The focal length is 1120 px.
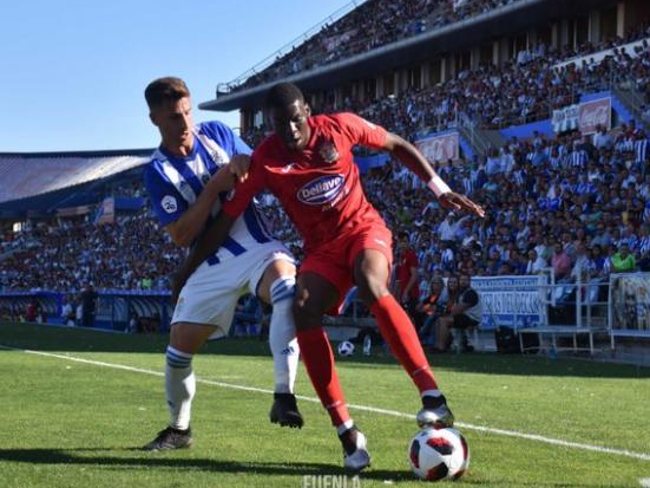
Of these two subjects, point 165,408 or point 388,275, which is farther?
point 165,408

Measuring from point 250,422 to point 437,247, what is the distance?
701 inches

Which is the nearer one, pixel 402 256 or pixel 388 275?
pixel 388 275

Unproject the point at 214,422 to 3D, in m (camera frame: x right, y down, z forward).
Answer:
(-0.75, 1.20, 7.54)

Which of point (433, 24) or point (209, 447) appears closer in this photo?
point (209, 447)

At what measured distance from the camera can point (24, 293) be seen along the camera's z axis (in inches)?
1819

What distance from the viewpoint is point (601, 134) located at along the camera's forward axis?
24334 millimetres

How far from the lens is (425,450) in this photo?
16.7 ft

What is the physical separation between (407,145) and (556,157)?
19632 millimetres

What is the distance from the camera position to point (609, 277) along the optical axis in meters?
17.3

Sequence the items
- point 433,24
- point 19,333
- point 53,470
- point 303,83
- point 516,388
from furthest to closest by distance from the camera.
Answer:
point 303,83 > point 433,24 > point 19,333 > point 516,388 > point 53,470

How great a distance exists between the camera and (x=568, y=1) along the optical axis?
36852 millimetres

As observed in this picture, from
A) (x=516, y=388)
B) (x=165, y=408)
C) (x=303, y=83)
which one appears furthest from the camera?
(x=303, y=83)

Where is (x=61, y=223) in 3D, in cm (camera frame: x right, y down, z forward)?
(-1727, -132, 7331)

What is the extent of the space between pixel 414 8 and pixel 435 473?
43343 millimetres

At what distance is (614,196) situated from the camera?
20.7 m

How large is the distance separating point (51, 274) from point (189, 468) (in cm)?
5295

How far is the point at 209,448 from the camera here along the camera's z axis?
20.5 ft

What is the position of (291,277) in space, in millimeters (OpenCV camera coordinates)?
(-181, 181, 6122)

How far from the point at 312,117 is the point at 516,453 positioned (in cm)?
210

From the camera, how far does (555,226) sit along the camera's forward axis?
69.2 ft

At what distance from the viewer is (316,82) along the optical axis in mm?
53191

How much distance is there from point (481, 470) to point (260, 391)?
16.1 ft
